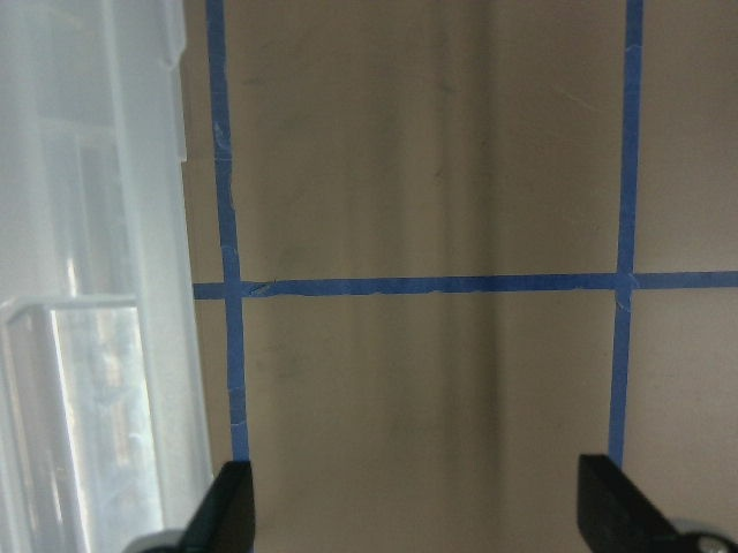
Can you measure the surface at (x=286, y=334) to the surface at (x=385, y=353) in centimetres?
around 6.2 cm
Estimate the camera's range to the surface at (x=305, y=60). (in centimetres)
around 30.4 cm
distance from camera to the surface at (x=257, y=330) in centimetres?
around 32.6 cm
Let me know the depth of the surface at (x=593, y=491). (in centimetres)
around 13.5 cm
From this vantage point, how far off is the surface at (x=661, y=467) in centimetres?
around 34.5 cm
